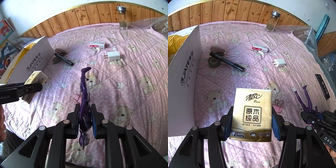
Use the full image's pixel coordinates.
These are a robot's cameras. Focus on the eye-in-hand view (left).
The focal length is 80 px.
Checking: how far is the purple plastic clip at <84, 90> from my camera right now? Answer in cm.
11.0 cm.
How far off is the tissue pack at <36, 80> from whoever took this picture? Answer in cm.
14.4 cm.
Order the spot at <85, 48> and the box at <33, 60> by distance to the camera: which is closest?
The box at <33, 60>.
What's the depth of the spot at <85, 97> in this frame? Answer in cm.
10.5 cm.
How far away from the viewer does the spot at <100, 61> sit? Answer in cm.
27.4 cm.
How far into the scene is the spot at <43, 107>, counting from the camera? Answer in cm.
22.4 cm.
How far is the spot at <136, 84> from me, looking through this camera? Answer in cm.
18.9 cm.
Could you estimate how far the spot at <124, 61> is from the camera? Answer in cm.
24.5 cm.
